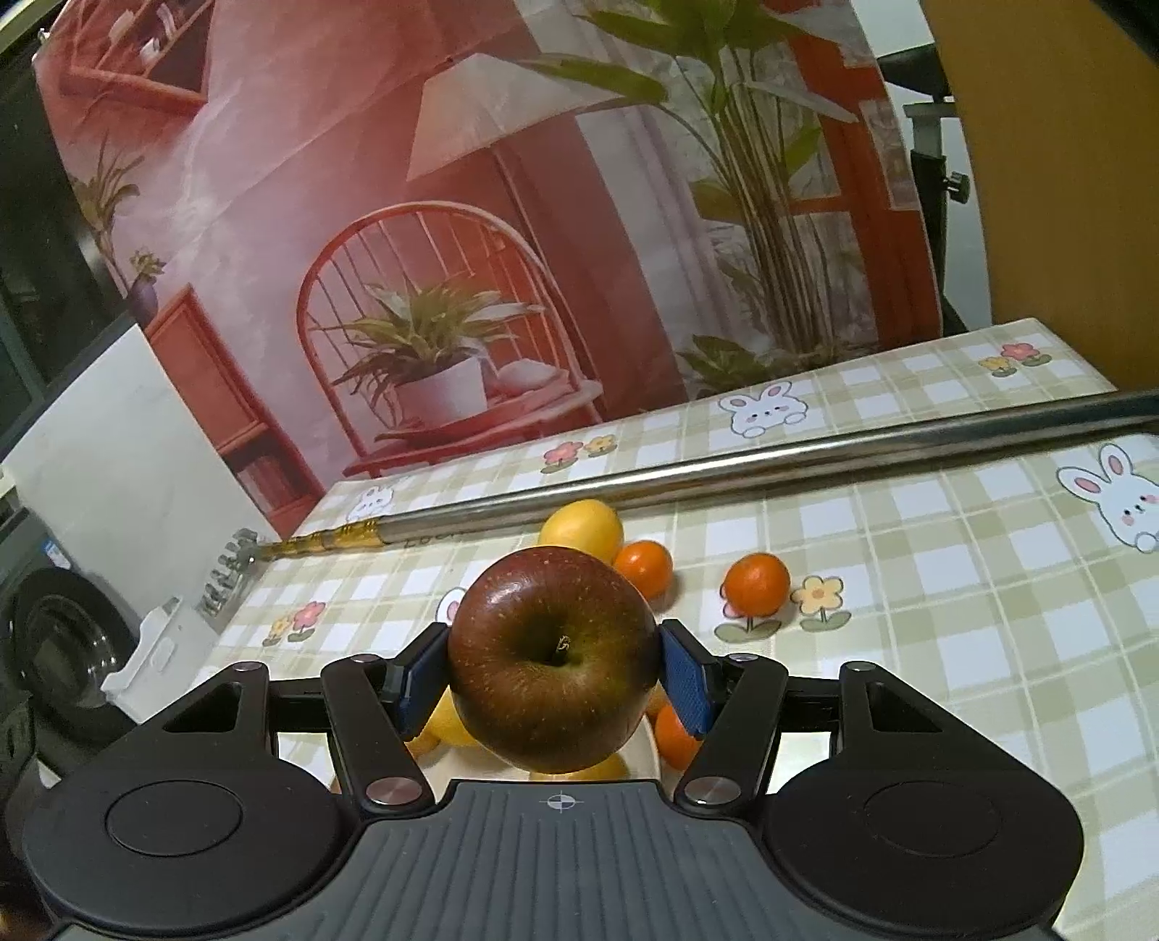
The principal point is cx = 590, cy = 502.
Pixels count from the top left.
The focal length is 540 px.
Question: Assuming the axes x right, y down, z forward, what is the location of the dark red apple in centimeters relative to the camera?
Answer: -0.1, 3.4, 12.5

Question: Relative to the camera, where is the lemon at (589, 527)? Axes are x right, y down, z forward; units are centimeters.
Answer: 2.1, 1.4, 34.3

